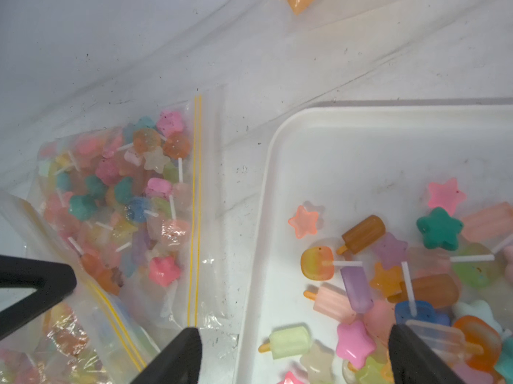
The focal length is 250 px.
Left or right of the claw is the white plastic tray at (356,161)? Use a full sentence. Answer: The lateral correction needed for the white plastic tray at (356,161) is to the right.
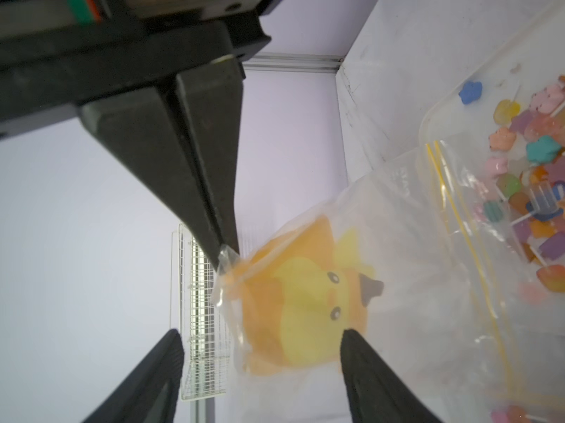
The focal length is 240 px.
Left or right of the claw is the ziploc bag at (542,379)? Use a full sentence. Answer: The lateral correction needed for the ziploc bag at (542,379) is to the right.
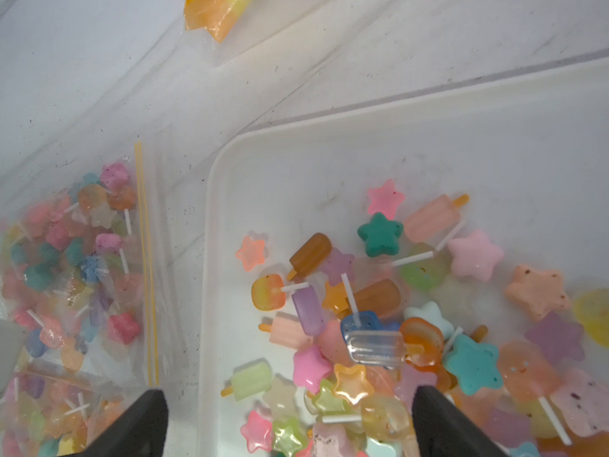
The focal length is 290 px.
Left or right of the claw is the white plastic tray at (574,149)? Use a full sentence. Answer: The lateral correction needed for the white plastic tray at (574,149) is to the right.
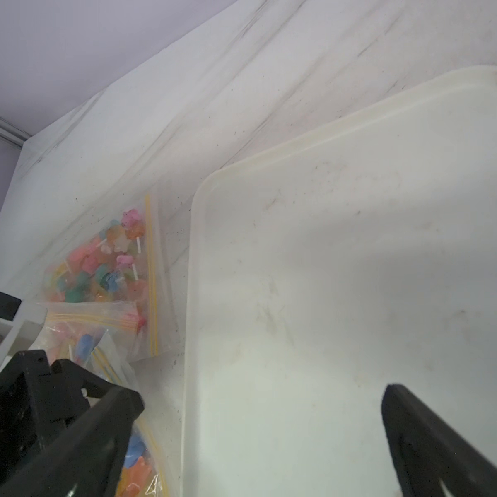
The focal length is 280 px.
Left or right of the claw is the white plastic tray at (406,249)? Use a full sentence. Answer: The lateral correction needed for the white plastic tray at (406,249) is to the right.
